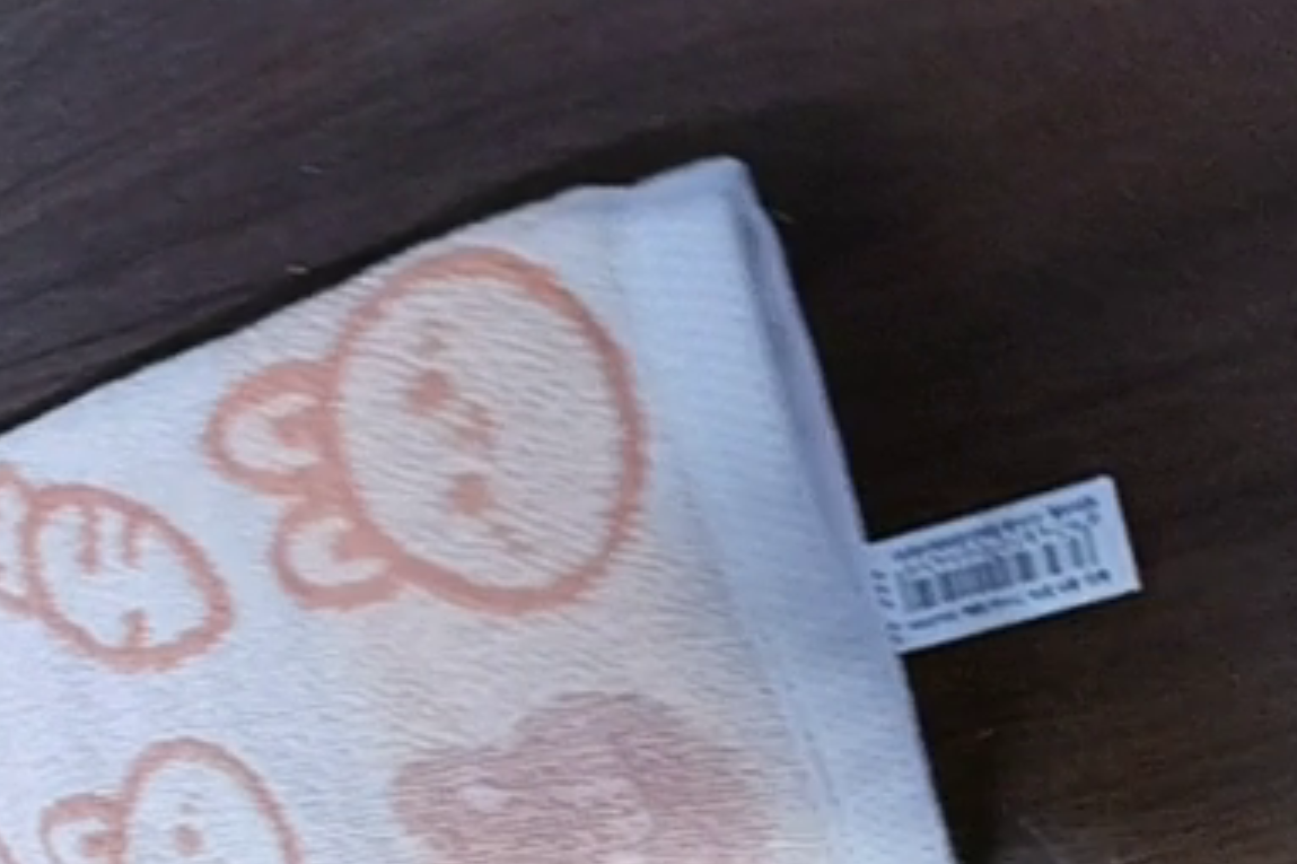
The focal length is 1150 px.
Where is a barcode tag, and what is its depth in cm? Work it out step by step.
Pixel: (1048, 553)
Edges: (987, 512), (1017, 620)
Apparent size = √((1017 - 987)² + (620 - 512)²) = 112 px
True size ≈ 1.5 cm
Distance = focal length × true size / apparent size = 1150 × 1.5 / 112 = 15.4 cm
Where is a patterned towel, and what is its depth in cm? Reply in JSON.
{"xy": [431, 611], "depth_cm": 15.7}
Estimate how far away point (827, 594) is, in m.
0.139
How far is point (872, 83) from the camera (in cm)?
15.6
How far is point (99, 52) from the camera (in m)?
0.197
